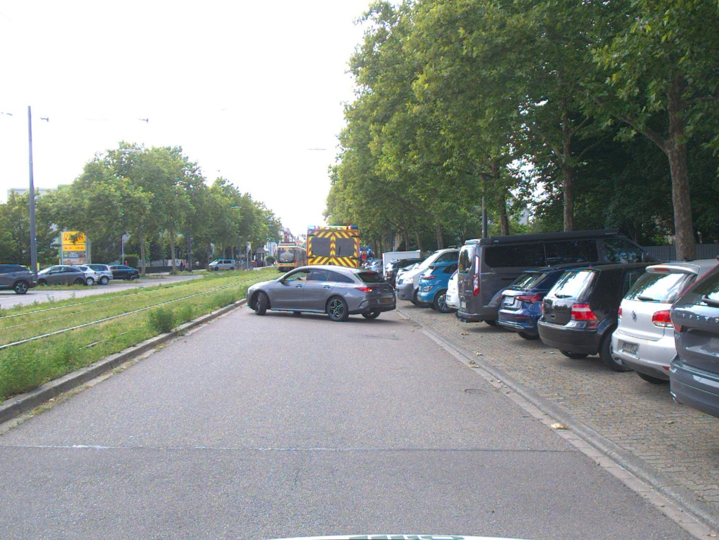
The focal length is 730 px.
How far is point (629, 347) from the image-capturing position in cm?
834

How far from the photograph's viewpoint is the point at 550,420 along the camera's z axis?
7424 mm

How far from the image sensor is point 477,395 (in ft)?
28.8

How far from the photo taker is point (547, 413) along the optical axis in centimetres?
768

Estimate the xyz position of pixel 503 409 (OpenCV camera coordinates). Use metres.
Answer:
(1.56, 1.44, 7.85)

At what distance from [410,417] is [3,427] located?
3.87 m

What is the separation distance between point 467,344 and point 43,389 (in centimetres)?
823

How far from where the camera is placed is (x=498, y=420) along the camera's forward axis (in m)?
7.34

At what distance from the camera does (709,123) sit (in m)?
15.6

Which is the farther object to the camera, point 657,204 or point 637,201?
point 657,204

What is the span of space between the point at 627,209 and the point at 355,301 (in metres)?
12.8

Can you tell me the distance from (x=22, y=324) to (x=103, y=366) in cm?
915

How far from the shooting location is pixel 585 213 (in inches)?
1401

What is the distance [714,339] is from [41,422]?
6016mm

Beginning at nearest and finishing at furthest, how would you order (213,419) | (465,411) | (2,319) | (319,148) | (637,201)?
(213,419) → (465,411) → (2,319) → (637,201) → (319,148)

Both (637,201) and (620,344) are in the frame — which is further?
(637,201)

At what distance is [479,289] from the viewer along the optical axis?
53.1 ft

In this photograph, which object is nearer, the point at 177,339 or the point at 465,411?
the point at 465,411

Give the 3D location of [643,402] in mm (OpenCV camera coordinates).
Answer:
(3121, 1380, 7933)

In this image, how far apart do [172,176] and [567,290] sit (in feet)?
217

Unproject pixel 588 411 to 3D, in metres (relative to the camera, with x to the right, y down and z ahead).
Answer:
(2.44, 1.43, 7.69)

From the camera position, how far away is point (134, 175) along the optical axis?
71.8 m

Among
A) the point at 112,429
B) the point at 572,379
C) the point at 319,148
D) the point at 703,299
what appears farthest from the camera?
the point at 319,148
